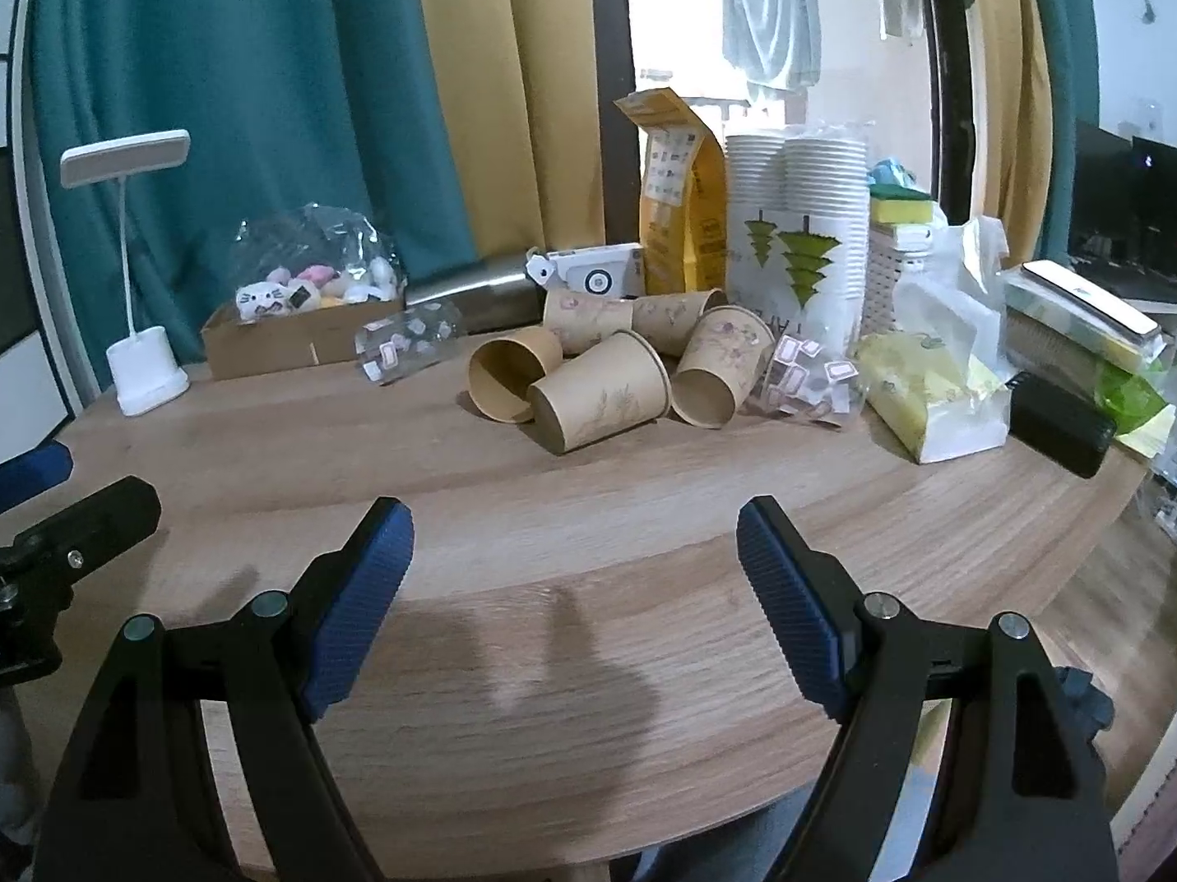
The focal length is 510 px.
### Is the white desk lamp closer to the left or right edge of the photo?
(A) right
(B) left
B

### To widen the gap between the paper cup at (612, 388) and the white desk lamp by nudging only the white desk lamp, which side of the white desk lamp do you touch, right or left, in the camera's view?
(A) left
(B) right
B

